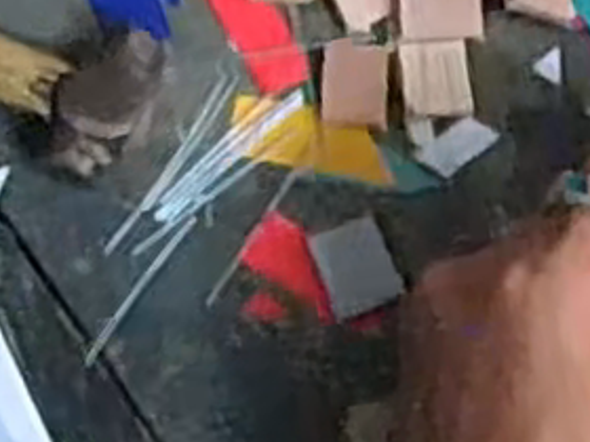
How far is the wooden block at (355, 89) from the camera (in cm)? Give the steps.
Opposite edges: (353, 38), (353, 127)
Physical size ≈ 2.6 cm
Size in the image = 127 − 38 = 89 px
Focal length ≈ 1530 px
Distance = focal length × physical size / size in the image = 1530 × 2.6 / 89 = 44.7 cm
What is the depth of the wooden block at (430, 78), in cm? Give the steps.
Opposite edges: (435, 40), (435, 118)
Physical size ≈ 2.3 cm
Size in the image = 118 − 40 = 78 px
Distance = focal length × physical size / size in the image = 1530 × 2.3 / 78 = 45.1 cm
